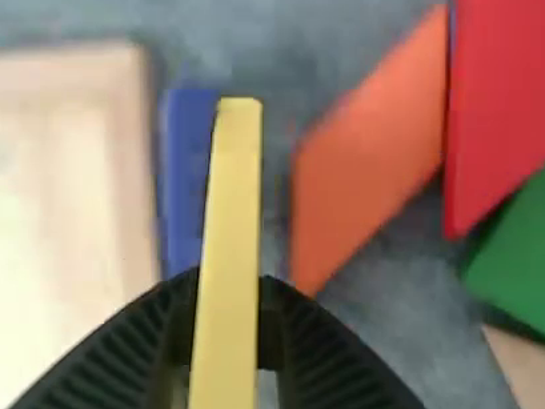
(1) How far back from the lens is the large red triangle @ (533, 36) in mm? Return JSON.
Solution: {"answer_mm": 134}
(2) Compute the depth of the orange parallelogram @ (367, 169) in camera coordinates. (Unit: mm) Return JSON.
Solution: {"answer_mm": 142}
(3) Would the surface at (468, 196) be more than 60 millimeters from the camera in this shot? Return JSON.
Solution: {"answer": true}
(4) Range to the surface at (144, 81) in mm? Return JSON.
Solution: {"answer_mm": 154}
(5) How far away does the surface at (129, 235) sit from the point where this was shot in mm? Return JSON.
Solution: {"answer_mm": 157}
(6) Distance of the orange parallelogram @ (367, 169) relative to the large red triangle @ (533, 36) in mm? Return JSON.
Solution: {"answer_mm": 45}
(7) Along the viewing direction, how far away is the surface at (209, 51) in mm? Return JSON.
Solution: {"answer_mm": 154}
